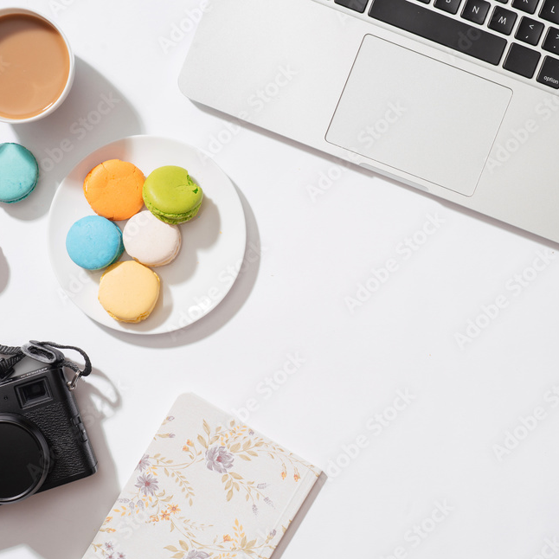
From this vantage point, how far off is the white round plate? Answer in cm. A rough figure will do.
46
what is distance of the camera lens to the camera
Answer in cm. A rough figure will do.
44
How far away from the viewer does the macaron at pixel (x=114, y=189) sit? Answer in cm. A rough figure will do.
45
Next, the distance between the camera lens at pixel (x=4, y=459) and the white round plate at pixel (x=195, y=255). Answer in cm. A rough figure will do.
18
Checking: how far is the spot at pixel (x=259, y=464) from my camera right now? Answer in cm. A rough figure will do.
47
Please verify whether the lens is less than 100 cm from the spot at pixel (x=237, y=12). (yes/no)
Yes
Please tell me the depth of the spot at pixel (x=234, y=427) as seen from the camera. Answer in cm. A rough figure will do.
47
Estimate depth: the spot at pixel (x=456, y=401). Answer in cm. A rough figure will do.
48
